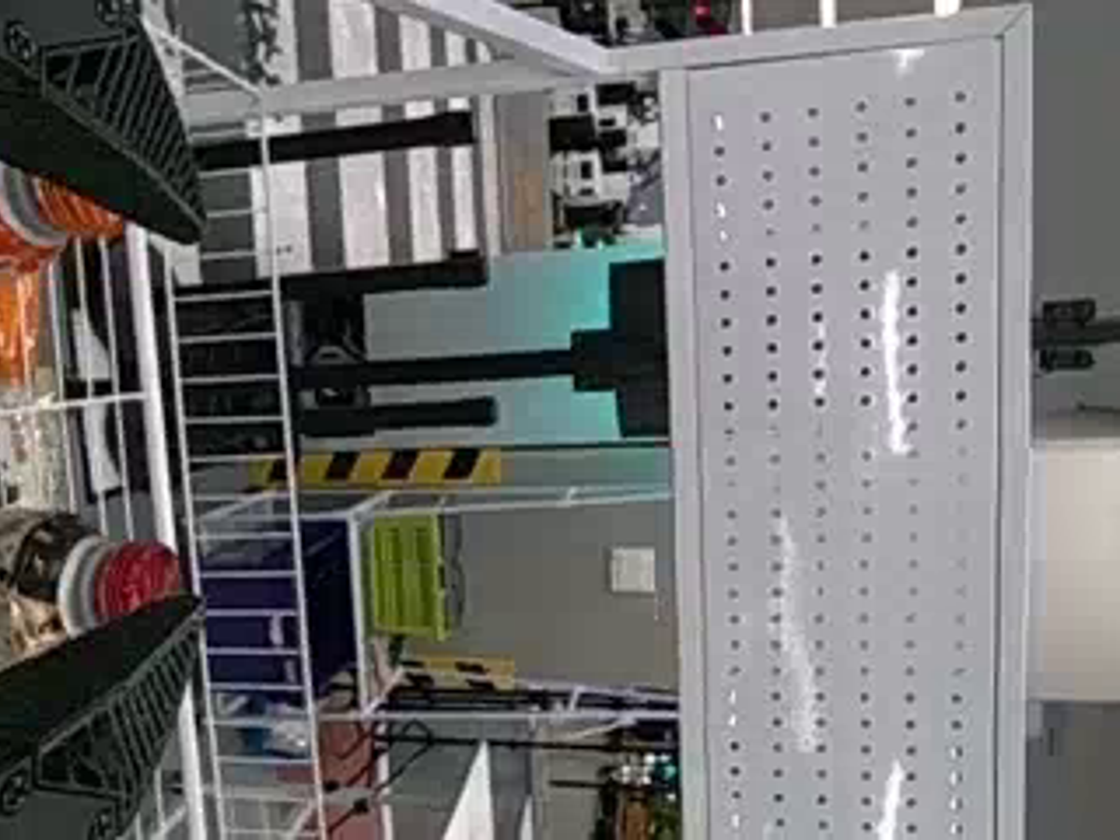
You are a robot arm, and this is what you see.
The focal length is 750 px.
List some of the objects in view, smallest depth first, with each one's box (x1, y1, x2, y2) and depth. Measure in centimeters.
1. white perforated metal panel: [672, 38, 1029, 840], 41.9 cm
2. green plastic crate: [368, 514, 455, 640], 182.5 cm
3. blue storage bin: [203, 522, 357, 707], 185.4 cm

